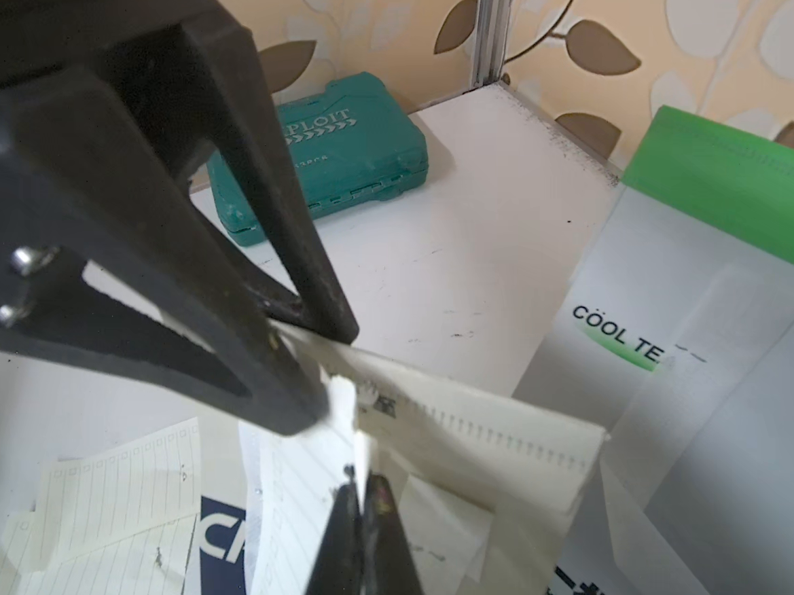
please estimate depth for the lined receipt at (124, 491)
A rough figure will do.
14 in
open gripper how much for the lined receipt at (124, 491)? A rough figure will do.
3 in
